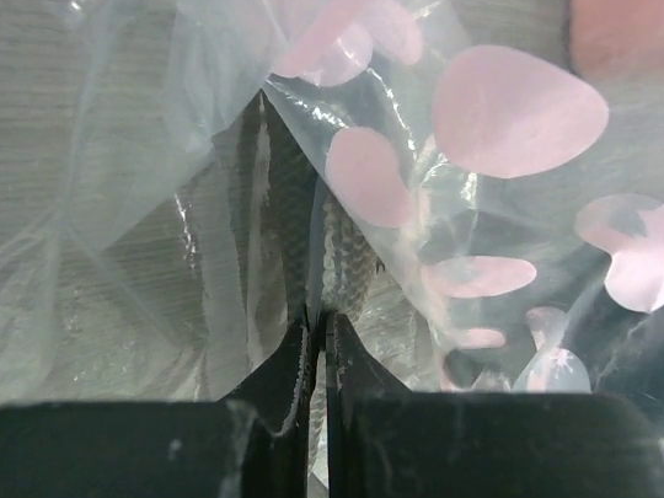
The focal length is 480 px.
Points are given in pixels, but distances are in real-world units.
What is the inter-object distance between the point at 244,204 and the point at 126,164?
0.044 metres

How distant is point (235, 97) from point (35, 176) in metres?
0.071

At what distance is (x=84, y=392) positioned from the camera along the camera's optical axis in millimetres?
157

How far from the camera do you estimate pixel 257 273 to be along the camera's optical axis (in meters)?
0.191

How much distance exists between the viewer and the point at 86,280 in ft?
0.503

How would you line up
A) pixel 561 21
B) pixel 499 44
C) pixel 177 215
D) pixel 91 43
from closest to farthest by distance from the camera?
pixel 91 43 < pixel 177 215 < pixel 499 44 < pixel 561 21

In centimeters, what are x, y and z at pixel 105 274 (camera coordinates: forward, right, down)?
(15.7, -7.4, 0.8)

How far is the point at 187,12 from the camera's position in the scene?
16.1 cm

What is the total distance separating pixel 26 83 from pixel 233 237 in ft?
0.260

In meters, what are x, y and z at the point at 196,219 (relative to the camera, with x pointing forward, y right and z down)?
(0.172, -0.048, -0.010)

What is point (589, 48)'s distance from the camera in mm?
286

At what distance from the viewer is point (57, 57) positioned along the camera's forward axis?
14.1cm

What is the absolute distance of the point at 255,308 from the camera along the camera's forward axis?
19.2cm

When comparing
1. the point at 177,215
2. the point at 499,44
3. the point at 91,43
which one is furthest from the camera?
the point at 499,44

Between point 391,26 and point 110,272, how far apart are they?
161 millimetres

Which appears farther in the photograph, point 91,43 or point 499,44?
point 499,44

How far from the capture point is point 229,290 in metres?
0.184

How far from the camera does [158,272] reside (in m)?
0.167

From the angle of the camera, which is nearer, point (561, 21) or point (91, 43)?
point (91, 43)

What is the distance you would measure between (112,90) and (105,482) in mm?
143

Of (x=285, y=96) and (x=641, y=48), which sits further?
(x=641, y=48)

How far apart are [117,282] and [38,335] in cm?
2.8

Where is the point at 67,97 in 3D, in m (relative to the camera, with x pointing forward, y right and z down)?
(0.143, -0.078, -0.045)
